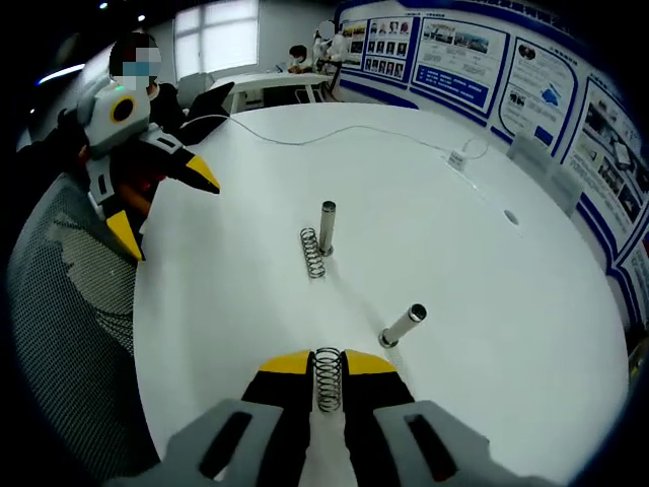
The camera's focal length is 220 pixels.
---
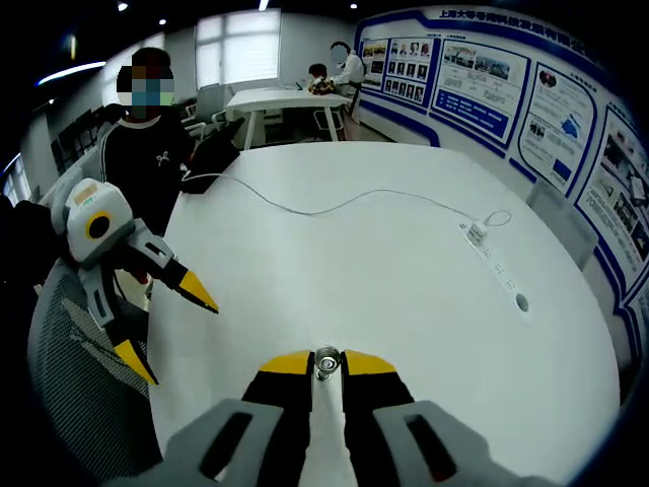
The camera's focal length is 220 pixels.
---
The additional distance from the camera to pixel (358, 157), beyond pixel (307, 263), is 277 mm.
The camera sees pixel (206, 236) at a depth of 319 mm.
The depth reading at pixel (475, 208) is 467 mm.
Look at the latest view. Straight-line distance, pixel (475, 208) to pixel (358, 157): 363 mm.
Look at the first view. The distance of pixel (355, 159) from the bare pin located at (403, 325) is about 304 mm.
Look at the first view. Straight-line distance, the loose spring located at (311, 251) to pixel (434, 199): 215 mm.
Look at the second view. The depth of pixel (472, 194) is 526 mm.
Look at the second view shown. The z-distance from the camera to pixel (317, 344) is 221 mm.
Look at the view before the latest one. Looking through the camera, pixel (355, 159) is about 349 mm away.
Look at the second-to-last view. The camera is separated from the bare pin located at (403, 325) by 124 mm.
